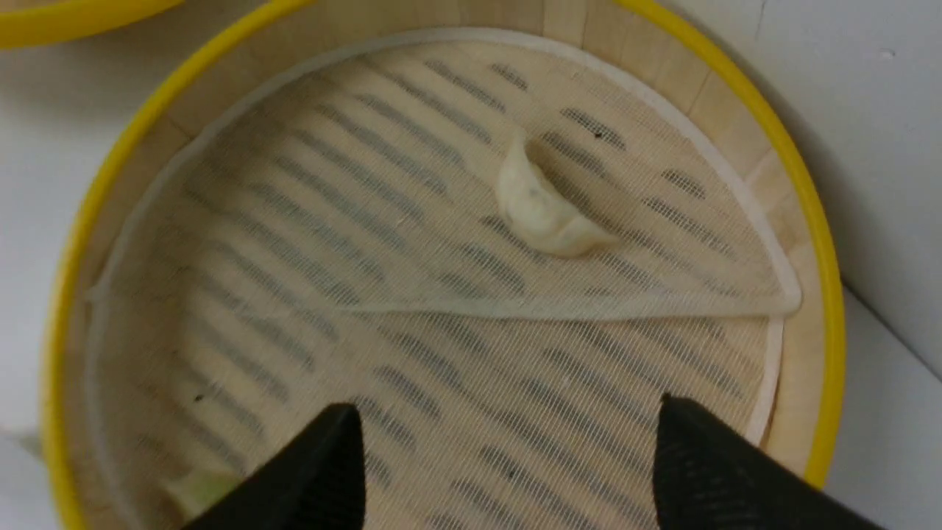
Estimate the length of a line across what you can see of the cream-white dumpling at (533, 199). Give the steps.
Physical span ≈ 5.1 cm
Opposite edges: (502, 163), (582, 254)
Span in pixels = √((582 − 502)² + (254 − 163)²) = 121 px
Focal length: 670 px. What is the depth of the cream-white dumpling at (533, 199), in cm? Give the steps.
Depth = focal length × physical span / span in pixels = 670 × 5.1 / 121 = 28.2 cm
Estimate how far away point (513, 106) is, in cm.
28.8
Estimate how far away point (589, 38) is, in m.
0.29
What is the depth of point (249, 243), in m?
0.27
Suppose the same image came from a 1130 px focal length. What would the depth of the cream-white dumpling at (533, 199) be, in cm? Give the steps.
Depth = focal length × physical span / span in pixels = 1130 × 5.1 / 121 = 47.6 cm
